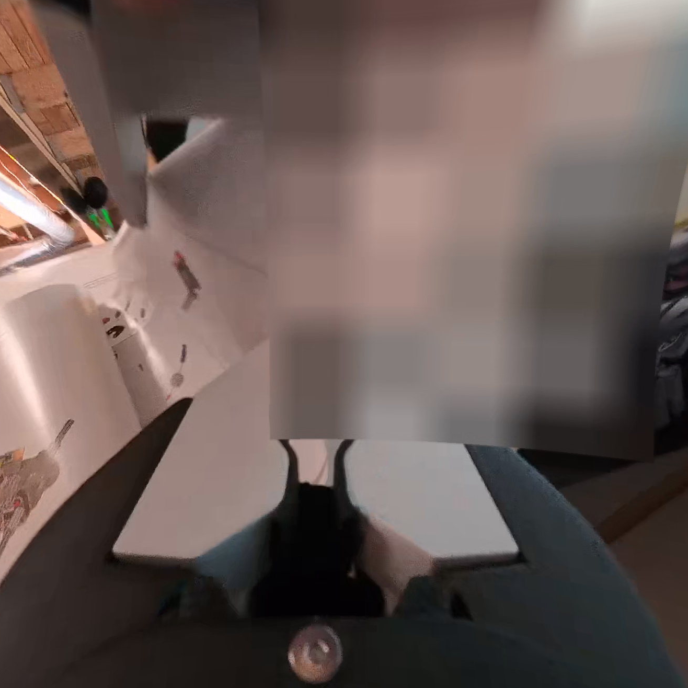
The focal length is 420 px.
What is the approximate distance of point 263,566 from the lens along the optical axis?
0.228ft

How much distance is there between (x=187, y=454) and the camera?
0.078 meters

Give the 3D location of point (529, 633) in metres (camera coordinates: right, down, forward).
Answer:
(0.023, 0.038, 0.054)

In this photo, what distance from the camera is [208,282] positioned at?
0.662 ft

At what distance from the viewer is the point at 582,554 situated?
0.212 ft

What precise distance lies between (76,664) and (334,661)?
1.17 inches

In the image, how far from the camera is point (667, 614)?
0.894 feet

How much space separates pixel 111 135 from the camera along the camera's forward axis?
111 millimetres

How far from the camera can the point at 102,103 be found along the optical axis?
4.09 inches

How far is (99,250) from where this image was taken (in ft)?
1.044

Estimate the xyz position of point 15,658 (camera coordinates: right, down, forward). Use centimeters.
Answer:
(-4.1, 3.9, 4.8)

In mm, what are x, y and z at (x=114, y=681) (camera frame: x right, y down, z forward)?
(-26, 38, 43)

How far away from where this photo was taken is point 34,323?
22.7 centimetres
